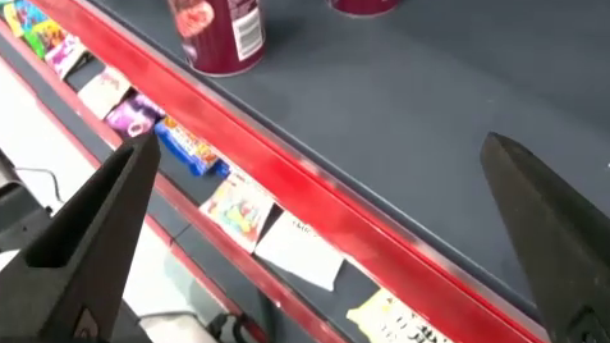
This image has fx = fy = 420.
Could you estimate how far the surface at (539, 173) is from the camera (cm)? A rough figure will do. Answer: It's 10 cm away.
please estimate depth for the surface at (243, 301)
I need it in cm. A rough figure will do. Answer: It's 103 cm away.
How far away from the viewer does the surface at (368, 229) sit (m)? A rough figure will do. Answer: I'd estimate 0.25 m.
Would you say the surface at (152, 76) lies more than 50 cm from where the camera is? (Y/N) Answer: N.
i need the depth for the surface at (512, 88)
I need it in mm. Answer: The depth is 297 mm.
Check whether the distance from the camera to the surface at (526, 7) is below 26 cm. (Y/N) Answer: N.
